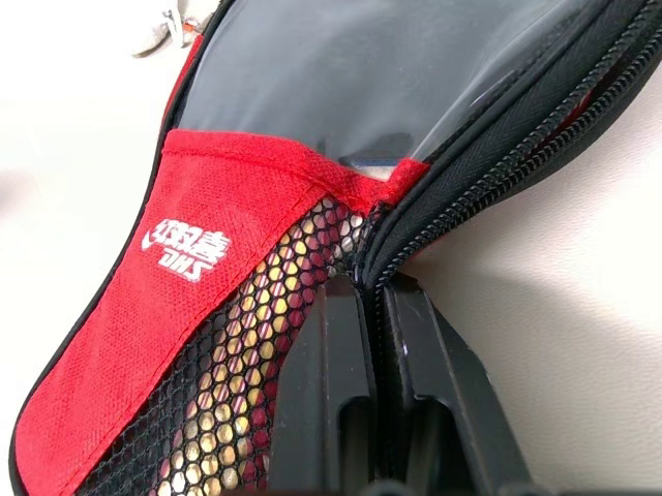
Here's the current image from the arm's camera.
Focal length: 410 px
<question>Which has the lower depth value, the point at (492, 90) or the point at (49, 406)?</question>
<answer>The point at (492, 90)</answer>
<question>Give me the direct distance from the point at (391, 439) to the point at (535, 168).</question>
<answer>5.6 cm</answer>
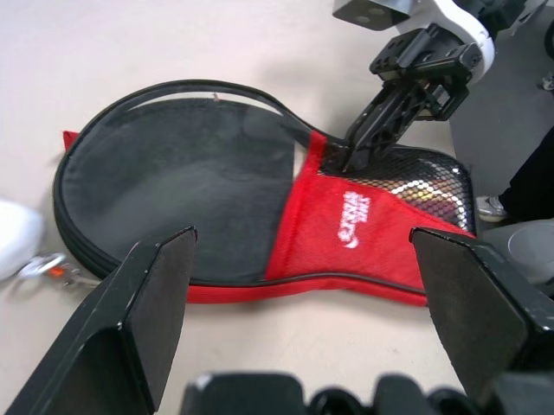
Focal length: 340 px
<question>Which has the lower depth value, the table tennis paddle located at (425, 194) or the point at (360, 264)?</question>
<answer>The point at (360, 264)</answer>
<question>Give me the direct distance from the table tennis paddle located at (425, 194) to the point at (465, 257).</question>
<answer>16.6 cm</answer>
